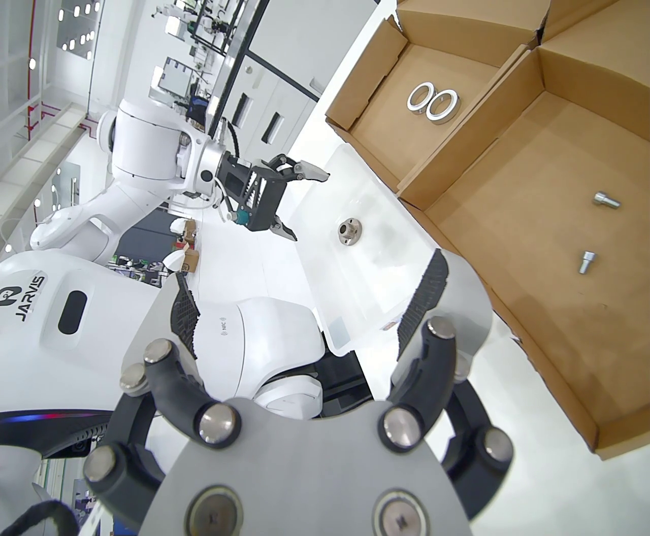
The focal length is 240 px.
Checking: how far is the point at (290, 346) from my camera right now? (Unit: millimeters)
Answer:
About 494 mm.
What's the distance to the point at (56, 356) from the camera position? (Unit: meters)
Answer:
Estimated at 0.285 m.
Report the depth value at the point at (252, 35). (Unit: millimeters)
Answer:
About 725 mm from the camera.
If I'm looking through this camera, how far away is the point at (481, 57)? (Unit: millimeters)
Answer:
Maybe 328 mm.
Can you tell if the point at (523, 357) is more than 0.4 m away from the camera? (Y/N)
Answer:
N
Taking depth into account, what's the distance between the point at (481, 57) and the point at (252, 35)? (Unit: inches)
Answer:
Straight line: 27.9 in.
